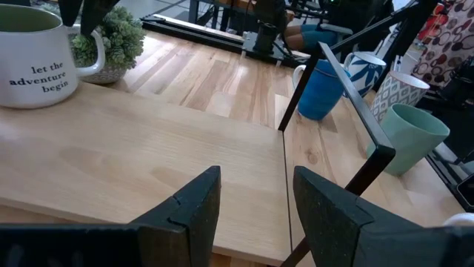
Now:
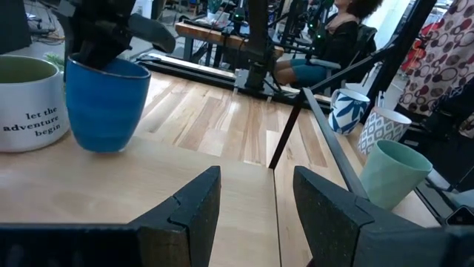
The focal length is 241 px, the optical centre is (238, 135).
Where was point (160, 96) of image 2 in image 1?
[165, 58]
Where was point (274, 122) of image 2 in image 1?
[283, 87]
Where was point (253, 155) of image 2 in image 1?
[262, 118]
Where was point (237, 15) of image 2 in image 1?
out of view
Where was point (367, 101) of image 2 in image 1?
[383, 65]
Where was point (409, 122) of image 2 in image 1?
[428, 87]
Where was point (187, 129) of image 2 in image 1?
[194, 91]
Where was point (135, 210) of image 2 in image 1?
[144, 166]
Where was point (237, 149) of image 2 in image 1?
[245, 112]
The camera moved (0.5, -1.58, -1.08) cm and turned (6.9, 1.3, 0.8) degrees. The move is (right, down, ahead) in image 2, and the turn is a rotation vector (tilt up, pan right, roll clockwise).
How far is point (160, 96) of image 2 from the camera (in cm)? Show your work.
In image 1: (165, 58)
Lens distortion: small
Corrected for the turn = (165, 58) rotated by (-6.9, -1.3, -0.8) degrees = (160, 90)
Shift in y = 90 - 96 = -6 px, too small to triangulate
Depth by eye ≈ 61.3 cm
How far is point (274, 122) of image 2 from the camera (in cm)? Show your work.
In image 1: (283, 87)
Lens distortion: small
Corrected for the turn = (283, 87) rotated by (-6.9, -1.3, -0.8) degrees = (276, 116)
Shift in y = 116 - 122 = -6 px, too small to triangulate
Depth by eye ≈ 62.4 cm
